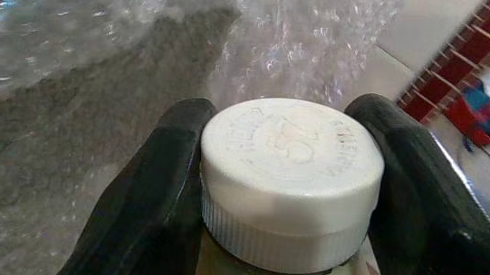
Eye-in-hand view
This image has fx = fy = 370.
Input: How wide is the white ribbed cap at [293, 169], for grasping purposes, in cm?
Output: approximately 3.2 centimetres
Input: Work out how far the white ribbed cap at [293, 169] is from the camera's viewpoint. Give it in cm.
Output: approximately 6.6 centimetres
